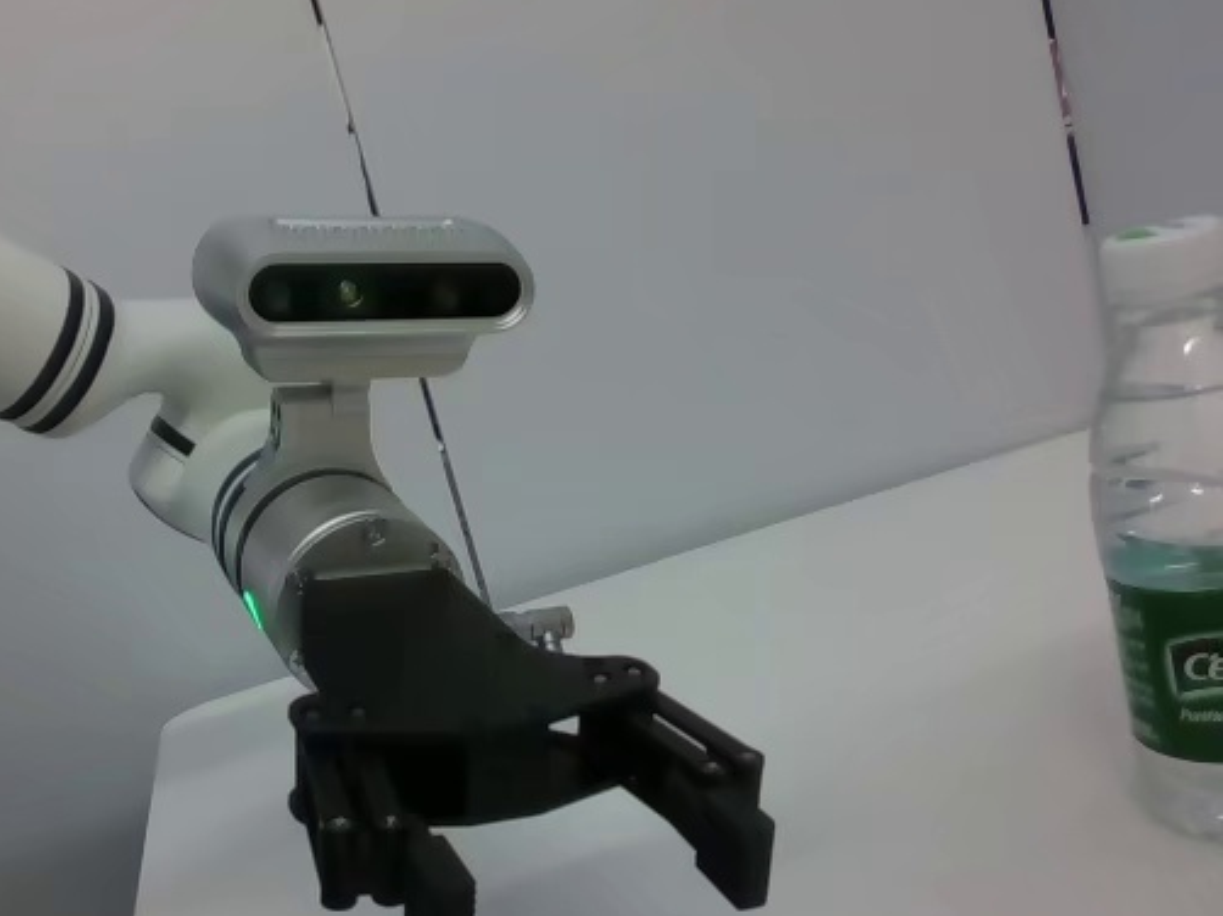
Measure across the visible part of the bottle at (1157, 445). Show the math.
Actual size ≈ 17.9 cm
Opposite edges: (1157, 225), (1157, 814)
Size in the image = 814 - 225 = 589 px
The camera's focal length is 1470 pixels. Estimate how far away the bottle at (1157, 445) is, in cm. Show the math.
Depth = focal length · actual size / size in the image = 1470 · 17.9 / 589 = 44.7 cm
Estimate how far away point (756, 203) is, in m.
0.854
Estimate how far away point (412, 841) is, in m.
0.335
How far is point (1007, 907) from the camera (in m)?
0.437
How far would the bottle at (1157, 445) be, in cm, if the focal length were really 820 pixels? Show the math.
Depth = focal length · actual size / size in the image = 820 · 17.9 / 589 = 24.9 cm
